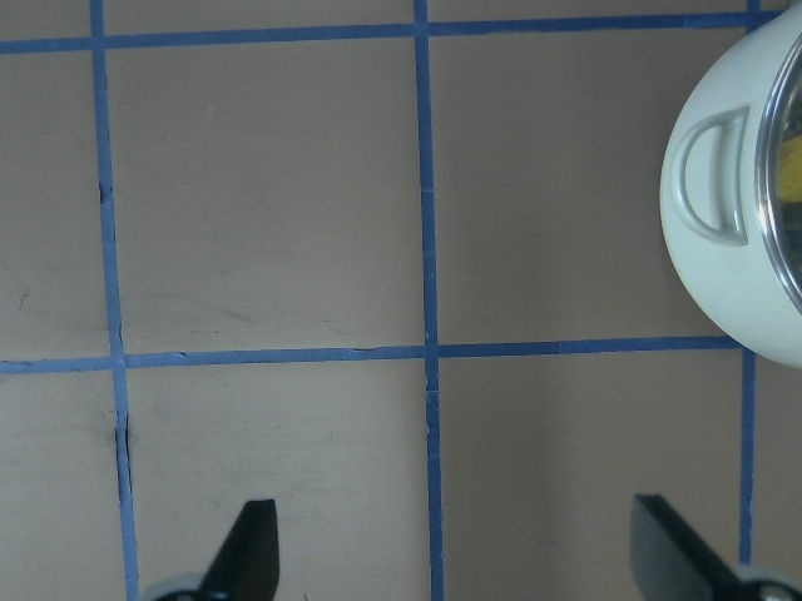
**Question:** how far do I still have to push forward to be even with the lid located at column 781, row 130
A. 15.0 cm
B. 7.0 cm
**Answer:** A

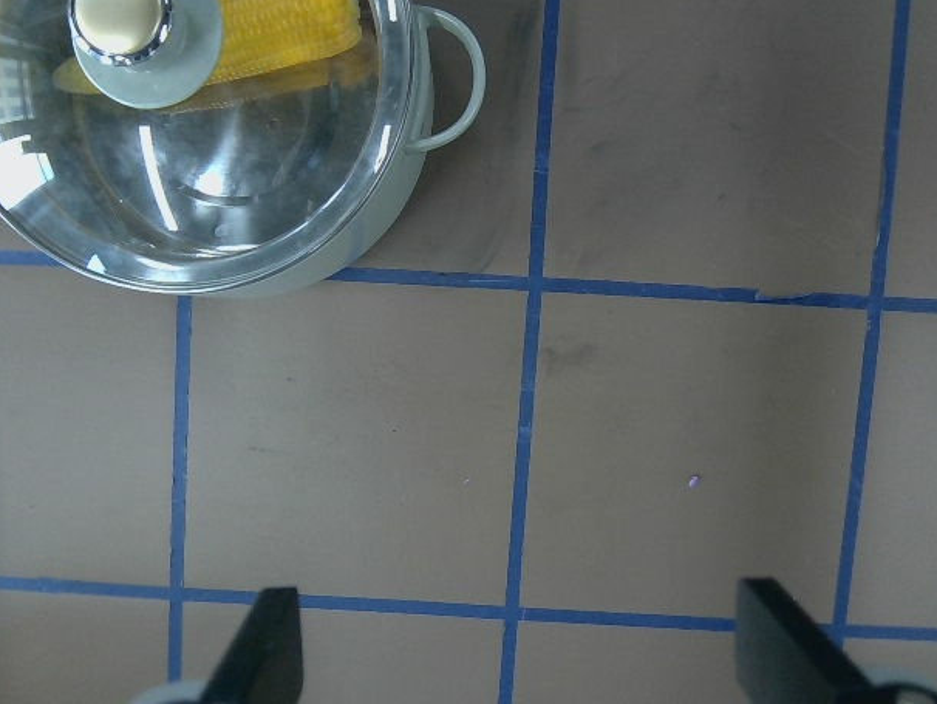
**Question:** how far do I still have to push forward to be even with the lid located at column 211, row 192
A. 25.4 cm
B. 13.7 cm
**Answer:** A

